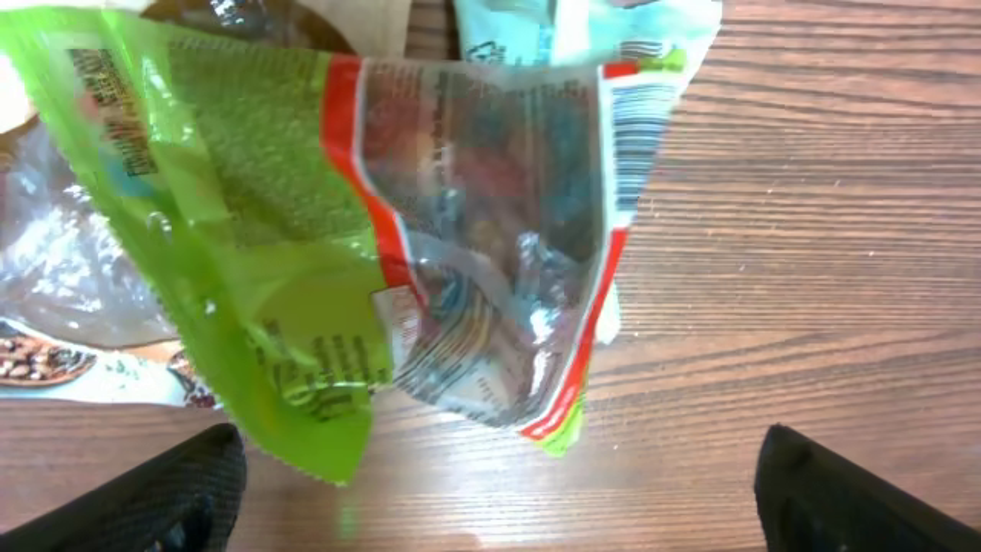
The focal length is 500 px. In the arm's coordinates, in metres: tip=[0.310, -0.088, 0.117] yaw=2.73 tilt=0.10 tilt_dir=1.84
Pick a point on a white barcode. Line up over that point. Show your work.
White barcode: at (641, 100)
Where the gripper would land: (479, 298)
Gap right in the picture ≈ 0.043 m
Gap up in the picture ≈ 0.051 m
Picture right, in the arm's axes = (cos(yaw), sin(yaw)) = (cos(2.73), sin(2.73)) = (-0.916, 0.400)
Picture up, in the arm's axes = (-sin(yaw), cos(yaw)) = (-0.400, -0.916)
Move = gap right · picture right + gap up · picture up = 0.043 · (-0.916, 0.400) + 0.051 · (-0.400, -0.916) = (-0.060, -0.030) m
Goal = tip + move = (0.310, -0.088) + (-0.060, -0.030) = (0.250, -0.118) m
Length of the move = √((-0.060)² + (-0.030)²) = 0.067 m
Lined up to begin with (within 0.02 m)? 0.067 ≥ 0.02, so no
